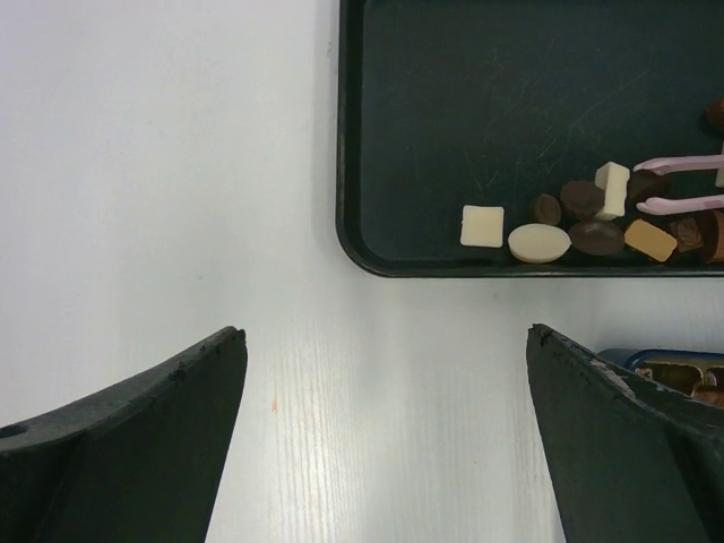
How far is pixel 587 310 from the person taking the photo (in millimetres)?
325

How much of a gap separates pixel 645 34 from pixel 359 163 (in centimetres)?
23.6

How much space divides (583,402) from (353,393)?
0.787 ft

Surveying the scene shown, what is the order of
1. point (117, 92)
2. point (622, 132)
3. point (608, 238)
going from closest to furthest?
point (608, 238)
point (622, 132)
point (117, 92)

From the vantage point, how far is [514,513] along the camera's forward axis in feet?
1.014

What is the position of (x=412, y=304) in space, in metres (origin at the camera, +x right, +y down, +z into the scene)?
(0.035, 0.023, 0.335)

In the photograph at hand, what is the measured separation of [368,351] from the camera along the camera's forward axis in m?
0.333

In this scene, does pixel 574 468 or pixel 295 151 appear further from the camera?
pixel 295 151

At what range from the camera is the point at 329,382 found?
1.087ft

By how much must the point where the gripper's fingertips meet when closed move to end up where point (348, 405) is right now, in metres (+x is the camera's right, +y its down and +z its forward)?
(-0.015, 0.071, 0.179)

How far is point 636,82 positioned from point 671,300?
162 mm

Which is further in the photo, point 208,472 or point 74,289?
point 74,289

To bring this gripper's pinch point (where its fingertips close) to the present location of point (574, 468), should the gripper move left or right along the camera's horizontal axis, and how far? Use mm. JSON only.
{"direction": "right", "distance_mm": 41}

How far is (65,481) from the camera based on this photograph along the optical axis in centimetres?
6.8

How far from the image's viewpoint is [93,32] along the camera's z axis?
15.17 inches

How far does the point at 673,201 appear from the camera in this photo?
311mm

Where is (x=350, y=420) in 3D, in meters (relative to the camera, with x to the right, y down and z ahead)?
(-0.008, 0.099, 0.327)

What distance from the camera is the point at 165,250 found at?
0.355 meters

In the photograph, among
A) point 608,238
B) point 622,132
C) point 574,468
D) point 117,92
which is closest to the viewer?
point 574,468

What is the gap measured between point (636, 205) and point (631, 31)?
0.138 m

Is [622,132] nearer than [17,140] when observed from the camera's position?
Yes

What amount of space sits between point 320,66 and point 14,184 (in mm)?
241

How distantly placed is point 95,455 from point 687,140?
39.8cm

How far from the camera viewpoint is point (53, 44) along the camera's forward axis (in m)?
0.386

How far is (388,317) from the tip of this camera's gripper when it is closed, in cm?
18.7

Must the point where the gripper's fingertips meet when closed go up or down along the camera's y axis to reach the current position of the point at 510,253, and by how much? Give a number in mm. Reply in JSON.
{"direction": "up", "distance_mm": 31}

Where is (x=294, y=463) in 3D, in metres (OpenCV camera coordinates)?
(-0.044, 0.127, 0.325)
